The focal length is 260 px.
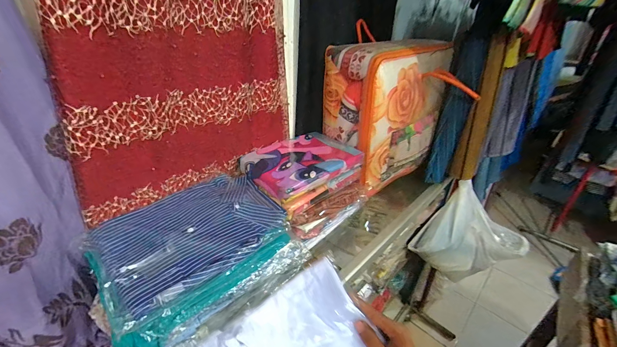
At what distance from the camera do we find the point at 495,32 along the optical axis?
0.678 metres

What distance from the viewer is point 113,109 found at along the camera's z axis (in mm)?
453

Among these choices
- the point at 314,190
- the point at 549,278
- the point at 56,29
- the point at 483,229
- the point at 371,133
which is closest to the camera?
the point at 56,29

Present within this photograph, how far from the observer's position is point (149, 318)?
40.5 cm

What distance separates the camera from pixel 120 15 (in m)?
0.419

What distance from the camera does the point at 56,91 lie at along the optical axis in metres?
0.396

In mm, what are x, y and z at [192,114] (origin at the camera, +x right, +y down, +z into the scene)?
(-253, -129, 574)

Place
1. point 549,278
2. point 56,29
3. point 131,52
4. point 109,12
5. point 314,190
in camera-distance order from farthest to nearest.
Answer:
point 549,278, point 314,190, point 131,52, point 109,12, point 56,29

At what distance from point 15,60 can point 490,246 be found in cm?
151.4

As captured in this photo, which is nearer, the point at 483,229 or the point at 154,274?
the point at 154,274

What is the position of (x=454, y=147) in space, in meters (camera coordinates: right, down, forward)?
(0.504, -0.091, 0.904)

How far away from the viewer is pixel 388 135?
0.767 metres

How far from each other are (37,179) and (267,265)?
40.0 cm

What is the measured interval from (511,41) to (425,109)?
264 mm

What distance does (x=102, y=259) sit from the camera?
0.462 meters

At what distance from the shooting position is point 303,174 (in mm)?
634

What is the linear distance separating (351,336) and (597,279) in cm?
111.3

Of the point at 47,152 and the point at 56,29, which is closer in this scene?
the point at 56,29

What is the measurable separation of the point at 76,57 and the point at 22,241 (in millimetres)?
293

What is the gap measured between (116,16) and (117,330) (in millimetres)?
484

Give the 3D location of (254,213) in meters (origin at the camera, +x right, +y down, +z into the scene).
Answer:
(-0.123, 0.091, 0.591)

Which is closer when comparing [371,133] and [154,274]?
[154,274]

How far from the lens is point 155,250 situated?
48.3cm
